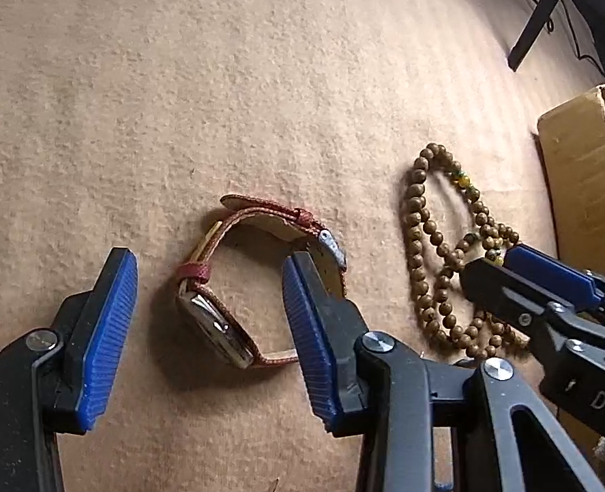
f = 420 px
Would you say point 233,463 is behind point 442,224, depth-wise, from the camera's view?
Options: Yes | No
No
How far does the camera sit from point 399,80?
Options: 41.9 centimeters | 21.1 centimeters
21.1 centimeters
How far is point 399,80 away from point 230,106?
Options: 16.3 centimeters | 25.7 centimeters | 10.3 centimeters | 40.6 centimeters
10.3 centimeters
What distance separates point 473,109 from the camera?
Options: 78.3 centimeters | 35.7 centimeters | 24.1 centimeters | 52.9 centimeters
24.1 centimeters
